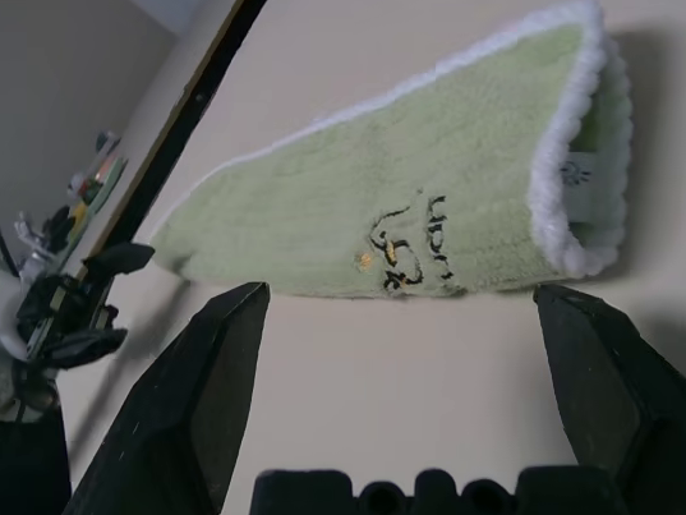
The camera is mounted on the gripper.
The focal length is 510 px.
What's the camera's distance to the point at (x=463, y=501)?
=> 2.6in
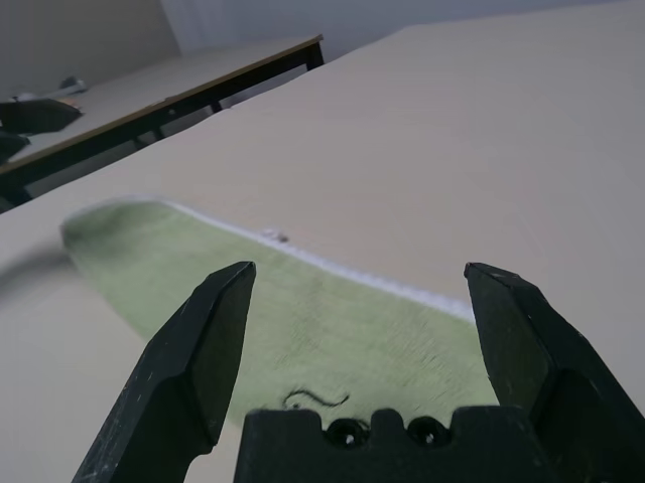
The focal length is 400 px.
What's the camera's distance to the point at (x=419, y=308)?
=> 9.9in
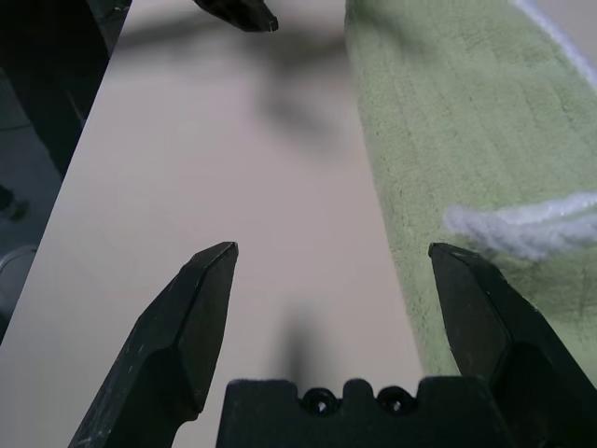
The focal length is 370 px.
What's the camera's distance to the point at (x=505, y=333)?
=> 3.1in
